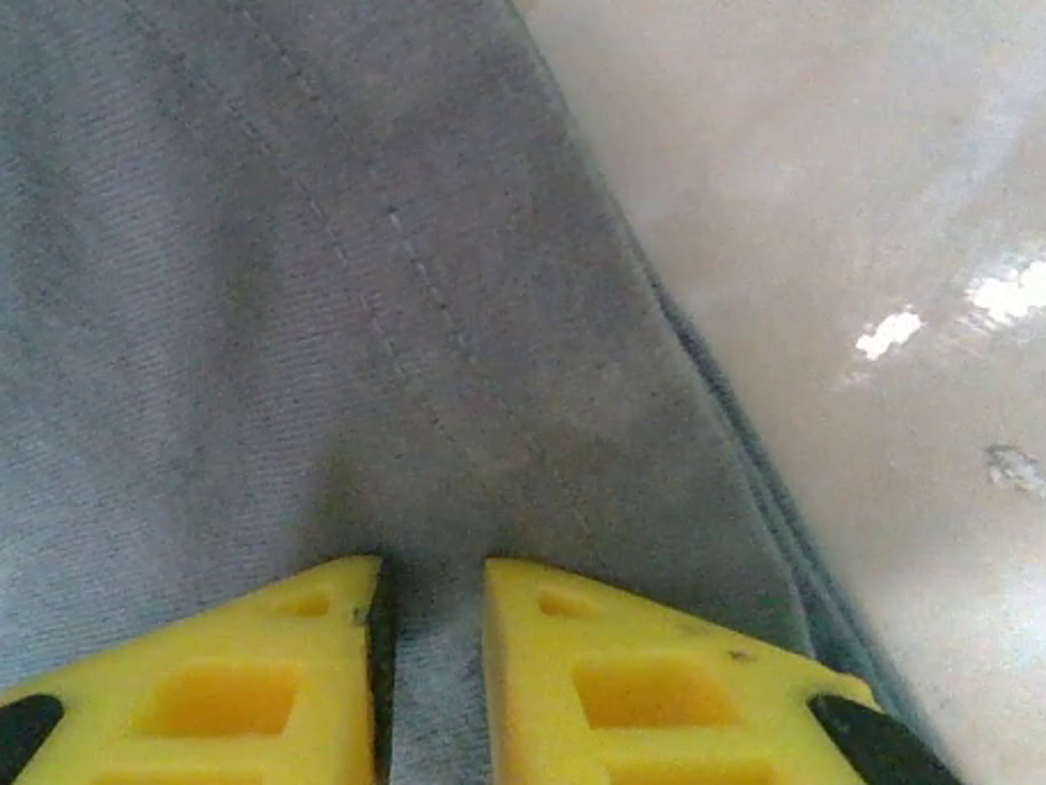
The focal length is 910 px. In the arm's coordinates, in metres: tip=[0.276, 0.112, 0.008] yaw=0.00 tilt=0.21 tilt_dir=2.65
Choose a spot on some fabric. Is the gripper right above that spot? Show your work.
Fabric: pixel (168, 255)
Where the gripper would land: (437, 601)
Gap right in the image ≈ -0.025 m
Gap up in the image ≈ 0.037 m
Image right, in the arm's axes = (cos(yaw), sin(yaw)) = (cos(0.00), sin(0.00)) = (1.000, 0.000)
Image up, in the arm's axes = (-sin(yaw), cos(yaw)) = (0.000, 1.000)
Move = gap right * image right + gap up * image up = -0.025 * (1.000, 0.000) + 0.037 * (0.000, 1.000) = (-0.025, 0.037) m
Target = tip + move = (0.276, 0.112) + (-0.025, 0.037) = (0.251, 0.149) m
Length of the move = sqrt((-0.025)^2 + 0.037^2) = 0.045 m
Lined up (within 0.02 m)? 0.045 >= 0.02, so no
